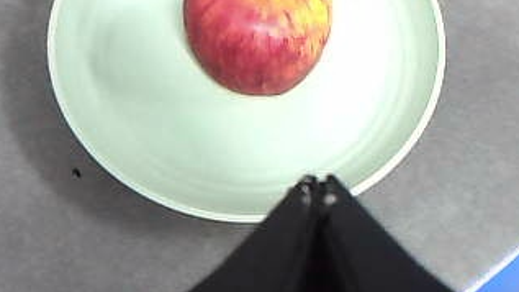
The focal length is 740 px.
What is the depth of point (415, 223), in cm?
36.3
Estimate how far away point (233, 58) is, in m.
0.341
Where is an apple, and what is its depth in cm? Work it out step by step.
Position in the image: (259, 15)
Opposite edges: (184, 16), (331, 16)
Apparent span = 331 - 184 = 147 px
Actual span: about 6.9 cm
Depth = focal length * actual span / apparent span = 740 * 6.9 / 147 = 34.7 cm
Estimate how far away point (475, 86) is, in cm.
40.1
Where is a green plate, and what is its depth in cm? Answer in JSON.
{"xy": [128, 68], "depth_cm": 38.5}
